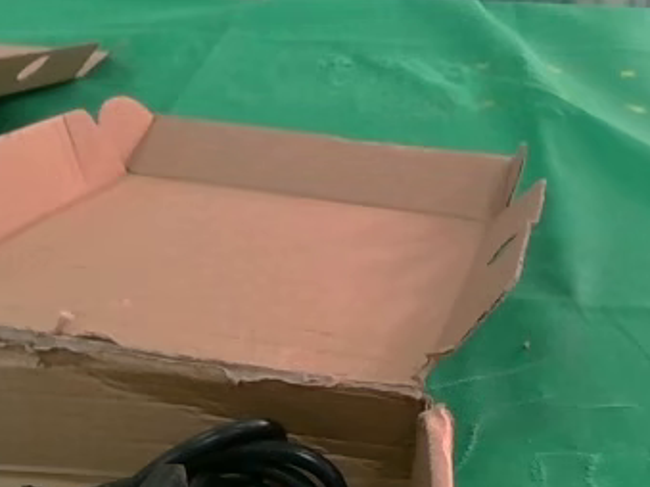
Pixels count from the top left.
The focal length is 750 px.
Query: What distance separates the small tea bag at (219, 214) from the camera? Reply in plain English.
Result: The camera can't see the small tea bag from here.
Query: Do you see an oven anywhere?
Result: no
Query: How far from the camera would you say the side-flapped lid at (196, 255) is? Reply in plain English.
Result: The camera is 37.1 cm from the side-flapped lid at (196, 255).
